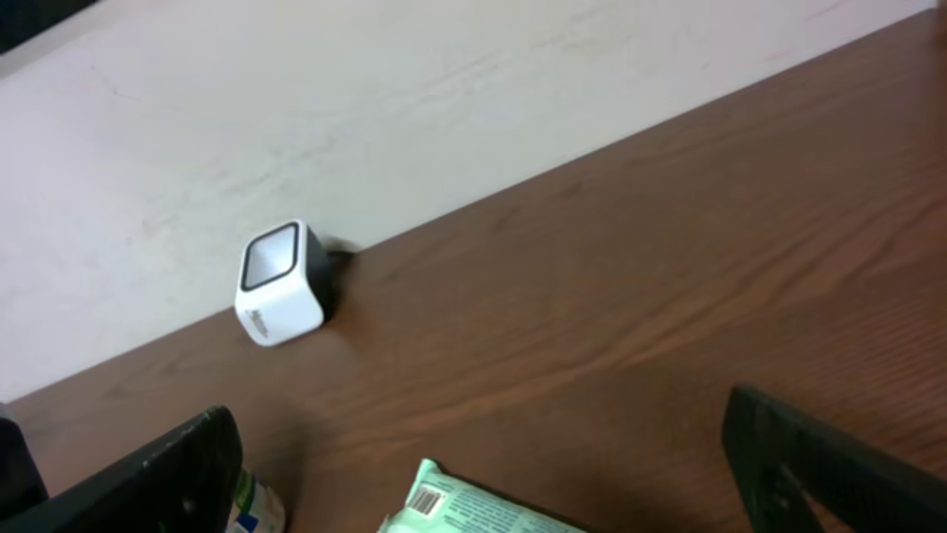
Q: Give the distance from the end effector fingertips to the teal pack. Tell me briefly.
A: About 18.0cm from the teal pack.
